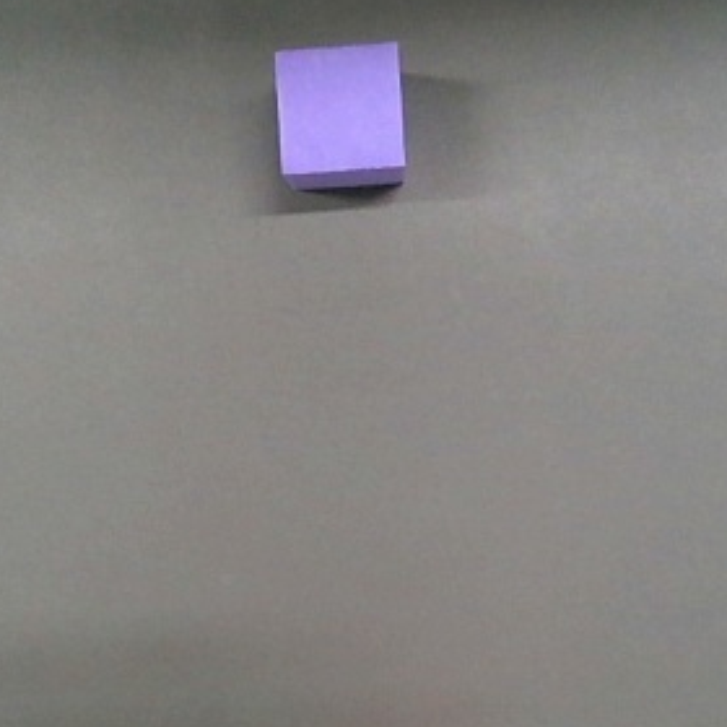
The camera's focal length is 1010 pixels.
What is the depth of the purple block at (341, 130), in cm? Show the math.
Real size ≈ 6.6 cm
Endpoints: (336, 48), (345, 186)
Size in pixels = √((345 - 336)² + (186 - 48)²) = 138 px
Depth = focal length × real size / size in pixels = 1010 × 6.6 / 138 = 48.3 cm
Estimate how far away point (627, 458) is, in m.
0.567
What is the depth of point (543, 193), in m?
0.552
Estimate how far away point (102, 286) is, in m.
0.567
